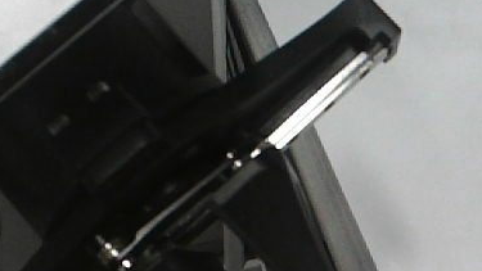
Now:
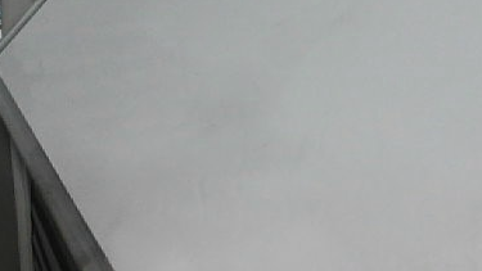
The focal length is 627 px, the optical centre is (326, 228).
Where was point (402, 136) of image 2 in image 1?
out of view
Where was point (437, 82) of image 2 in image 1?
out of view
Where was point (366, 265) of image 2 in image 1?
out of view
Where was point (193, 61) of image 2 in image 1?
out of view
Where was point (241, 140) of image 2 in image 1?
out of view
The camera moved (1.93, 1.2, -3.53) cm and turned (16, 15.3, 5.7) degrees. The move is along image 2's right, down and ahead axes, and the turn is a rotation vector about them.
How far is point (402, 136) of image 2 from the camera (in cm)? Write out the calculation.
In image 1: out of view, so can't triangulate
Depth by eye ≈ 32.8 cm
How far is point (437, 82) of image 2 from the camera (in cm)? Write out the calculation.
In image 1: out of view, so can't triangulate
Depth by eye ≈ 33.2 cm
